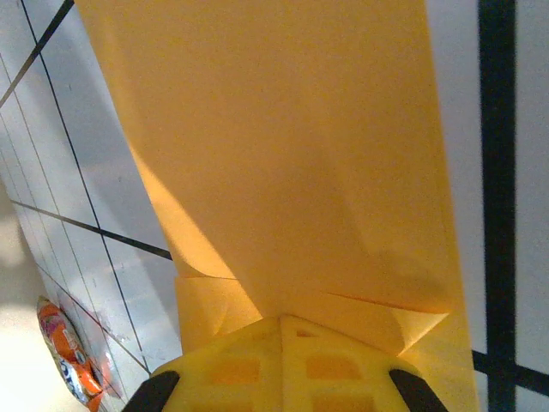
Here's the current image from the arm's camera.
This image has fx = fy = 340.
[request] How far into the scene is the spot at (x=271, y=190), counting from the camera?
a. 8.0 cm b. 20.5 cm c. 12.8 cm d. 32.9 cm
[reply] a
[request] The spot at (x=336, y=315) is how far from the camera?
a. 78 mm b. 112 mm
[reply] a
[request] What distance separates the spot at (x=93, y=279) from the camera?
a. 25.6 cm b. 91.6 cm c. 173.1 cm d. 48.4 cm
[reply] a
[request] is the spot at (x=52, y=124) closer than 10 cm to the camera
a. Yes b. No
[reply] b
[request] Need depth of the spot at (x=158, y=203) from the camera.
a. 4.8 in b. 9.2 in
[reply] a
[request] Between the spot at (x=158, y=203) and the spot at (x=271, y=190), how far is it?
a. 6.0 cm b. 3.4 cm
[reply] a
